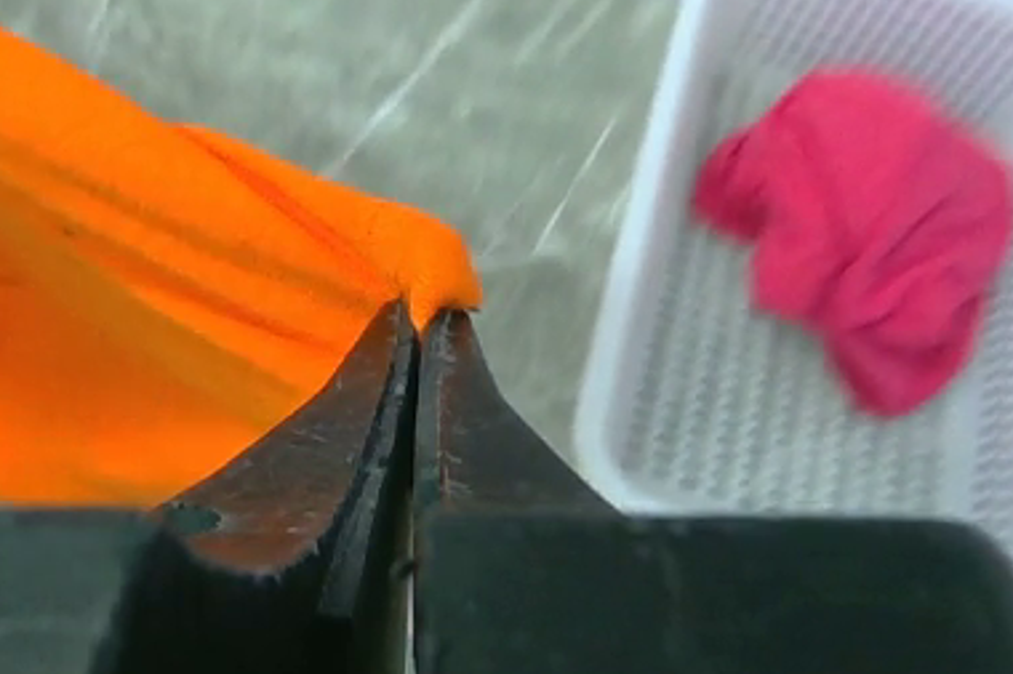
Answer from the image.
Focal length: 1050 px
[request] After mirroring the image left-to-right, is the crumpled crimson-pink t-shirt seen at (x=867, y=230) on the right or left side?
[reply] Left.
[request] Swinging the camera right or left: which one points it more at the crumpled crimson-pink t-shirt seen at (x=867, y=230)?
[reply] Right.
